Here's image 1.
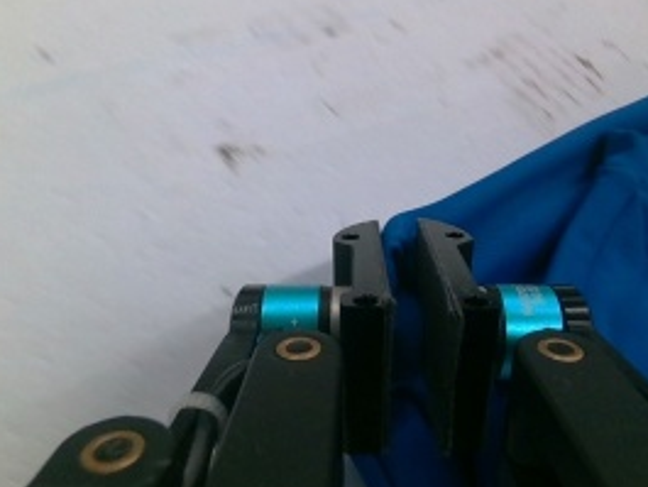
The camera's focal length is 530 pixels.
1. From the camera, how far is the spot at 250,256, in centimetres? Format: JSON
{"answer_cm": 13.5}
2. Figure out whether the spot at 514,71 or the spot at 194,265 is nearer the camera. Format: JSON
{"answer": "spot at 194,265"}
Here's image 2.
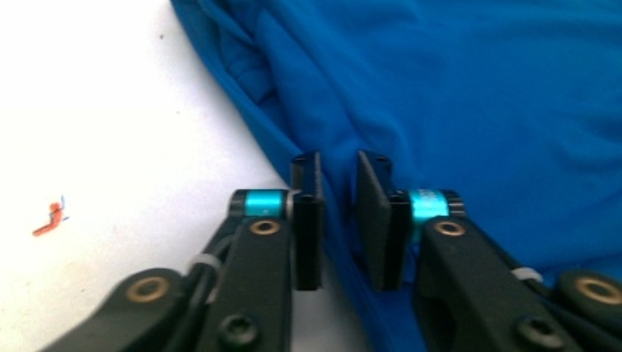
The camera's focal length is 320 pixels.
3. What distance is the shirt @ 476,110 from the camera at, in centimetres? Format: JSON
{"answer_cm": 13.3}
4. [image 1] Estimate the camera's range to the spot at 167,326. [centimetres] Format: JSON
{"answer_cm": 11.9}
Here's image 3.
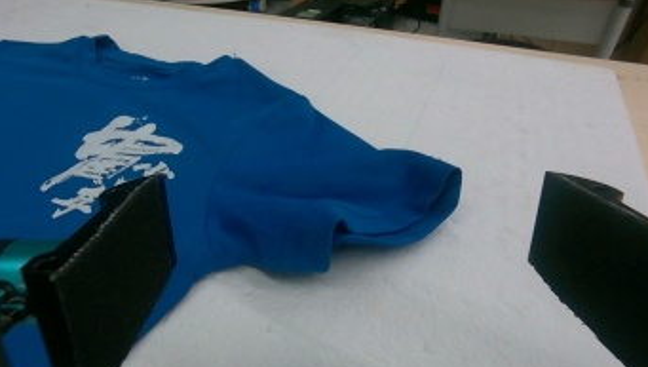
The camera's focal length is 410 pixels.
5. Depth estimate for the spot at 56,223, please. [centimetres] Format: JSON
{"answer_cm": 18.1}
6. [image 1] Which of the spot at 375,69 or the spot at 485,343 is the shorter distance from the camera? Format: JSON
{"answer": "spot at 485,343"}
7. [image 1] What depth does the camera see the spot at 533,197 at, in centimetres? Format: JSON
{"answer_cm": 17.8}
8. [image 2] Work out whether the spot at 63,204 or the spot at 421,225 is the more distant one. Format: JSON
{"answer": "spot at 63,204"}
